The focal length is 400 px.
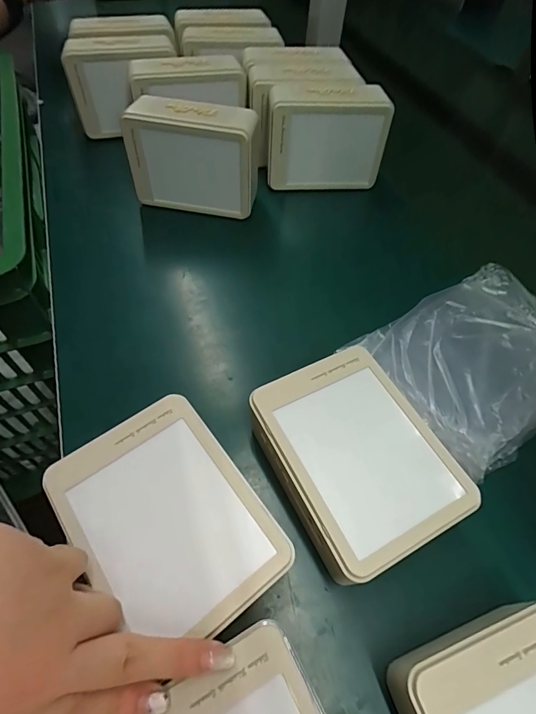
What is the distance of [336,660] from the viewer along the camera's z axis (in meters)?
0.246

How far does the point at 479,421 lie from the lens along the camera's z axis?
0.289 metres

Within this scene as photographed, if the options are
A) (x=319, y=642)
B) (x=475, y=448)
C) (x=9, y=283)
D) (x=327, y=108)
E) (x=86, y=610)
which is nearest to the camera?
(x=86, y=610)

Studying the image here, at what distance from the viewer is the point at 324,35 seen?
1.750ft

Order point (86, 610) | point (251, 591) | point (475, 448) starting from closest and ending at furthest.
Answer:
point (86, 610)
point (251, 591)
point (475, 448)

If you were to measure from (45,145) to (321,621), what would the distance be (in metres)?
0.858

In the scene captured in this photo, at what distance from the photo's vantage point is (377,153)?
1.526 feet

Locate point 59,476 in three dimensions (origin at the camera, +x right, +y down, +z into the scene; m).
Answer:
(-0.132, 0.076, 0.250)

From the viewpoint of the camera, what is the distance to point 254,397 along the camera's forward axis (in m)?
0.286

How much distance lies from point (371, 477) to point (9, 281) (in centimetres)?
37.2

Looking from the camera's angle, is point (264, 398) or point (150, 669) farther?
point (264, 398)

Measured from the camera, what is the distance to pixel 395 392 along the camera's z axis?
0.292 m

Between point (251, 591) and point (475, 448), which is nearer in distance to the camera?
point (251, 591)

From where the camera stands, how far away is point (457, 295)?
368 mm

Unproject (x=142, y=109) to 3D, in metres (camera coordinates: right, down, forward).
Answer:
(-0.128, -0.251, 0.402)

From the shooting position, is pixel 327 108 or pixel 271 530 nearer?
pixel 271 530

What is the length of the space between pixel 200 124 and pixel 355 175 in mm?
197

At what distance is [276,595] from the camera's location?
26.5 cm

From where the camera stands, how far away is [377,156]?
1.539 ft

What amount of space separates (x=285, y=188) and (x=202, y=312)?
214 mm

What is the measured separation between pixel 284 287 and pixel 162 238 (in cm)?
21.5

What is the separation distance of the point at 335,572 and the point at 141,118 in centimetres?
44.4

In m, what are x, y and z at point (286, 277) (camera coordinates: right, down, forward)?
(0.030, -0.128, 0.635)
